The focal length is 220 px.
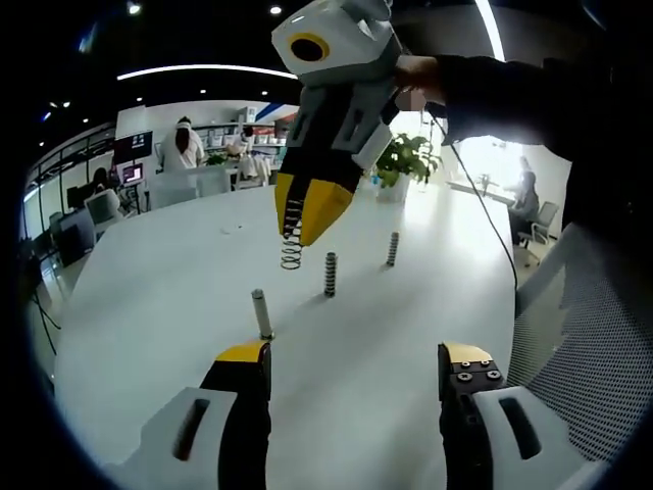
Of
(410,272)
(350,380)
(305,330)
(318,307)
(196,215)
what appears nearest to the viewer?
(350,380)

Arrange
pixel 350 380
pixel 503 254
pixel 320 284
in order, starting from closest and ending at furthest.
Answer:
pixel 350 380, pixel 320 284, pixel 503 254

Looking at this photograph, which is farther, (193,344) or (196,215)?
(196,215)

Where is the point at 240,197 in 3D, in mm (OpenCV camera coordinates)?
(-468, -245, 874)

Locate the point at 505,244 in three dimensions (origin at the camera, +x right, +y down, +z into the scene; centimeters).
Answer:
(49.9, -2.2, 52.6)

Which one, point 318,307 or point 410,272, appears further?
point 410,272

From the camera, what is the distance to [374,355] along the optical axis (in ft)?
0.628

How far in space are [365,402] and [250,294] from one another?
0.198m

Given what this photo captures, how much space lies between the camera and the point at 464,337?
8.32 inches

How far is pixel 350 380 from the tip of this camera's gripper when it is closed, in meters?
0.072

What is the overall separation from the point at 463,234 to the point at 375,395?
572 millimetres

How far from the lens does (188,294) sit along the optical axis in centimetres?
24.1

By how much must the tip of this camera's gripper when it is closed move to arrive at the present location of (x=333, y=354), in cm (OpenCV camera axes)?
(-1.3, 4.0, 7.4)

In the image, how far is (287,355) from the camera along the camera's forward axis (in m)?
0.182

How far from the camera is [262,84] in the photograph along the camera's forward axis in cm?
313.9

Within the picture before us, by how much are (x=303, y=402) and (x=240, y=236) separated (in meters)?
0.406

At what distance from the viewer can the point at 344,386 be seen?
158 millimetres

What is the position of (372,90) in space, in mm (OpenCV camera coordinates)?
(20, -111, 117)

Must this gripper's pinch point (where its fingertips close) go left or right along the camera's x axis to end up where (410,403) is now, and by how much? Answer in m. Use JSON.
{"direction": "right", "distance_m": 0.052}

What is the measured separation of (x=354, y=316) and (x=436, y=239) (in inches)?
14.43

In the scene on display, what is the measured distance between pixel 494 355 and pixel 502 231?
0.684 metres

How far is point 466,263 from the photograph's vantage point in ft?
1.283

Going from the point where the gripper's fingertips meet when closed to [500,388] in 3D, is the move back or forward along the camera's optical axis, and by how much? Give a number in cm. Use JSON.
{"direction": "back", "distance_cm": 6.3}

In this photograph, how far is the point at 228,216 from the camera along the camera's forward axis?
593 millimetres

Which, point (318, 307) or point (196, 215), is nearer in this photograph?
point (318, 307)

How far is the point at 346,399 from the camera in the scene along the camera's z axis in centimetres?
14.5

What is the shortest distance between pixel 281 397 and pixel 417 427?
0.367 feet
